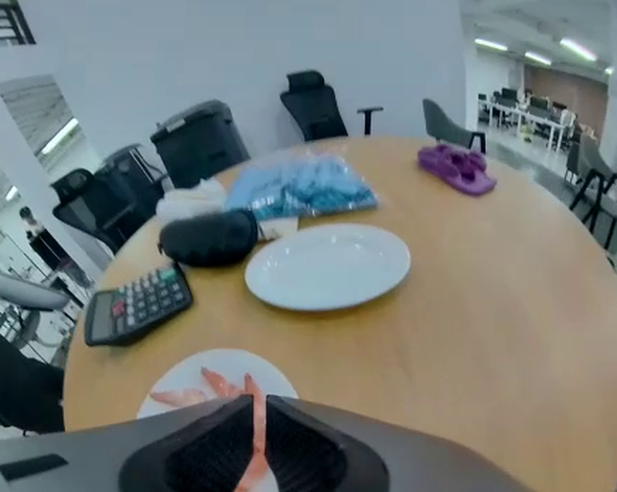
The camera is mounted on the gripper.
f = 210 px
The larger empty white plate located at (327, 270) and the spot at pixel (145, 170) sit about 74.0 inches from each other.
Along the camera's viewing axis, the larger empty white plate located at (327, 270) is 9.1 inches out.
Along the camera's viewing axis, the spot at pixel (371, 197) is 12.6 inches out.
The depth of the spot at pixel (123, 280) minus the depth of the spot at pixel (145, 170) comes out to -43.4 inches.
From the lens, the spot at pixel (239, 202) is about 13.1 inches away.
